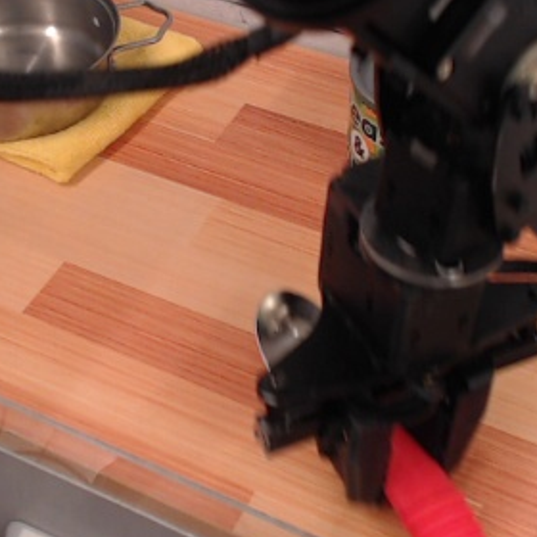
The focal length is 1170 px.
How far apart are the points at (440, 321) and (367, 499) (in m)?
0.08
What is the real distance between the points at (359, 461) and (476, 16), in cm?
16.6
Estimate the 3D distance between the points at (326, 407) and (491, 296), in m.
0.06
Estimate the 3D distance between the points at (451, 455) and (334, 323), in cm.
7.0
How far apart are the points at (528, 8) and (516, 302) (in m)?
0.14
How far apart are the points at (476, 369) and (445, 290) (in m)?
0.06
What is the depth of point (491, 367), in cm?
36.7
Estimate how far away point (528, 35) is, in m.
0.26
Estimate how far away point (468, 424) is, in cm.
37.9
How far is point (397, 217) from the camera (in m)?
0.32
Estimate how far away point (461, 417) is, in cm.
37.3
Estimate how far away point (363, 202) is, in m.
0.34
